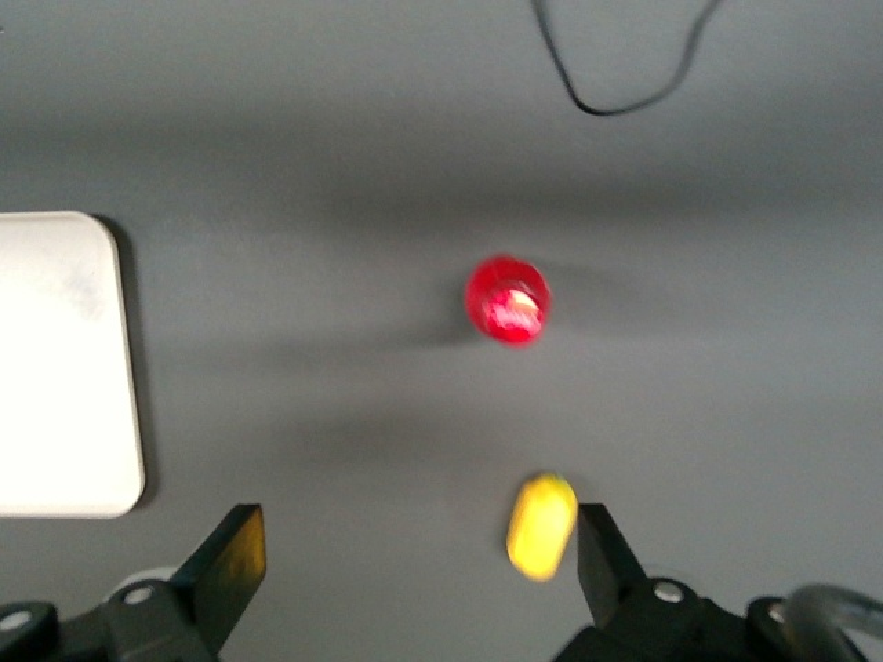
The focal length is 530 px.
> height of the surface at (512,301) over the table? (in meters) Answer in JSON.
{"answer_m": 0.163}
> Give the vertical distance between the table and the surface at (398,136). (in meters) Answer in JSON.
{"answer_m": 0.000}
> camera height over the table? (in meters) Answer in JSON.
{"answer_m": 0.427}
